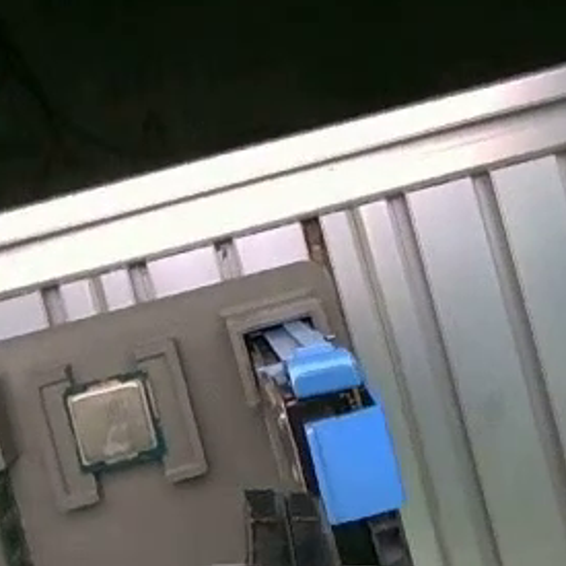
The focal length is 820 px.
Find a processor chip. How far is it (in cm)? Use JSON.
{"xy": [110, 414], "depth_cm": 34.1}
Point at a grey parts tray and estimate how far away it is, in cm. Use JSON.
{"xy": [83, 451], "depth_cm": 34.1}
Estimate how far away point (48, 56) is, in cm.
119.7
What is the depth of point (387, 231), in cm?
36.5
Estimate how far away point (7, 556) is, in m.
0.326
